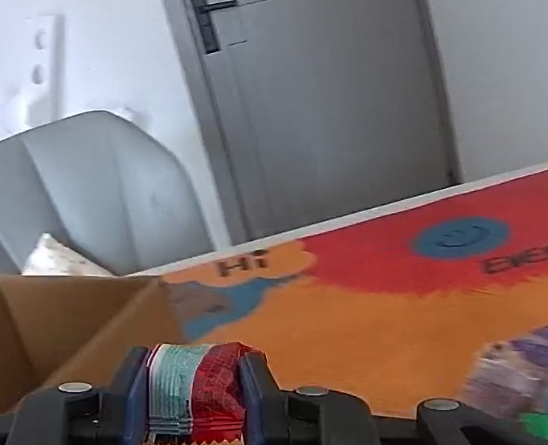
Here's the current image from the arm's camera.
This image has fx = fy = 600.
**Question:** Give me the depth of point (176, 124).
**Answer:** Its depth is about 200.2 centimeters.

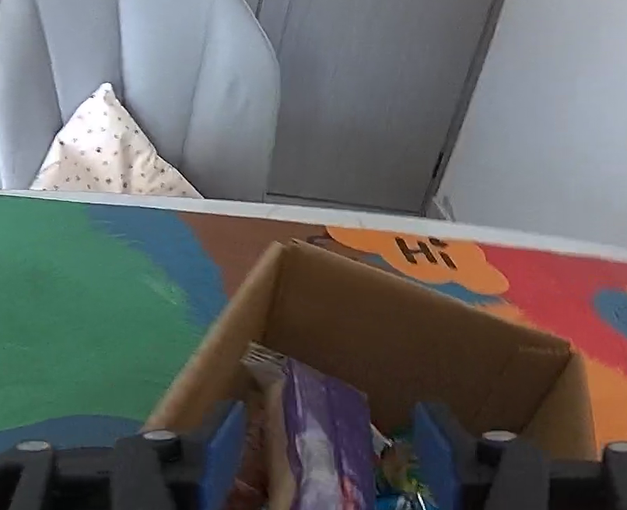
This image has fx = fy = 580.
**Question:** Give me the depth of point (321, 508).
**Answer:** Its depth is about 17.8 centimeters.

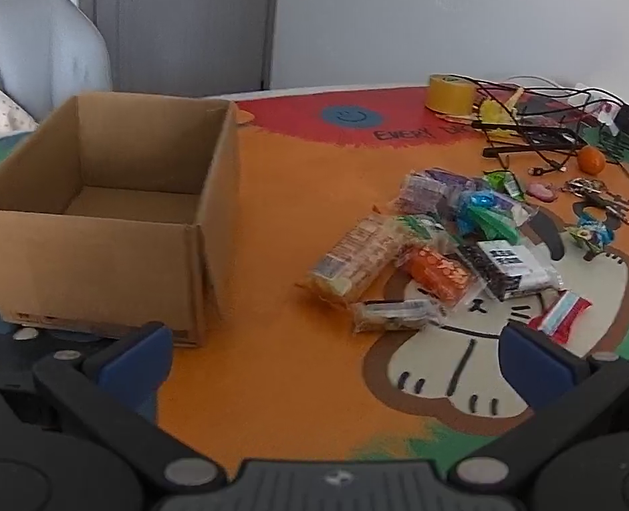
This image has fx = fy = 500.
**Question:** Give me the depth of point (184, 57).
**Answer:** Its depth is about 199.4 centimeters.

